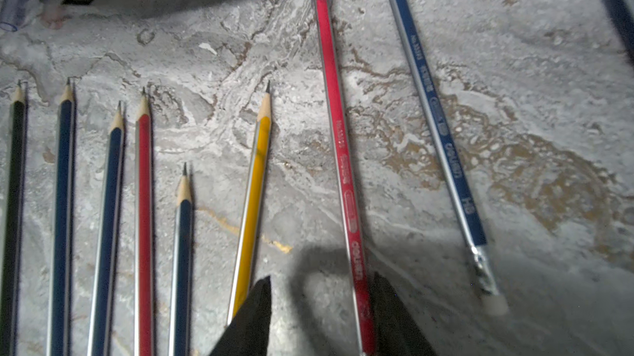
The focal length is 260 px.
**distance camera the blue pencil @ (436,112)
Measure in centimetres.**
10.2

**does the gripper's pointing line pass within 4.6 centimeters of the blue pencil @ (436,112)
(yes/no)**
no

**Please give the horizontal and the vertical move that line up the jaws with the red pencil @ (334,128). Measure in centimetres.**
0.4 to the right and 4.3 up

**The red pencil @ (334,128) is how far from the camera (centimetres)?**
11.5

